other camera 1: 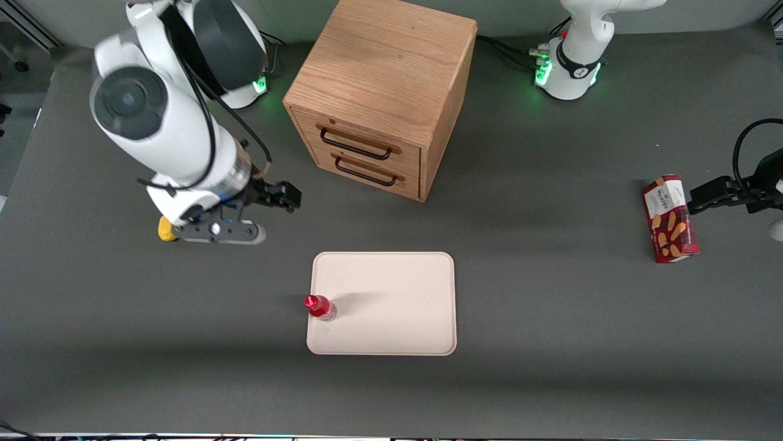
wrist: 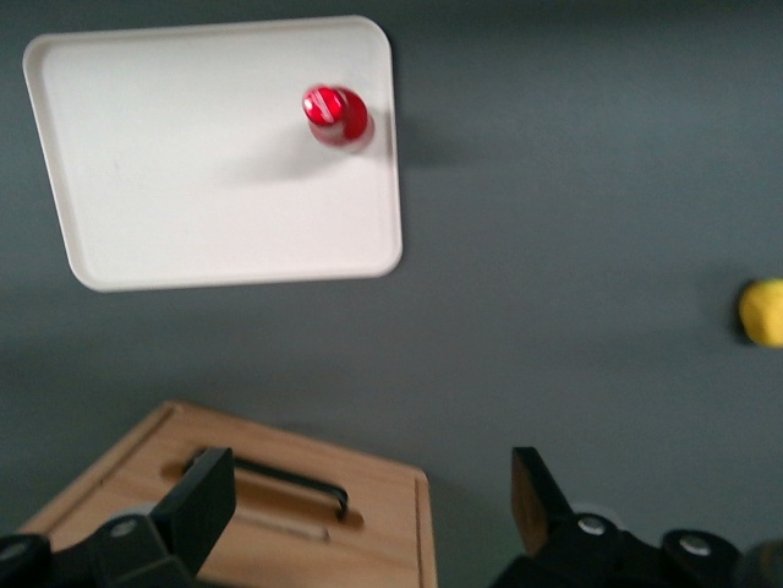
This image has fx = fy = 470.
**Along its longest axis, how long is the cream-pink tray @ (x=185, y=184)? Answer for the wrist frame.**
Maybe 377 mm.

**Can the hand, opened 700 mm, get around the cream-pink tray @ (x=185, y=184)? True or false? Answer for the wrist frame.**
True.

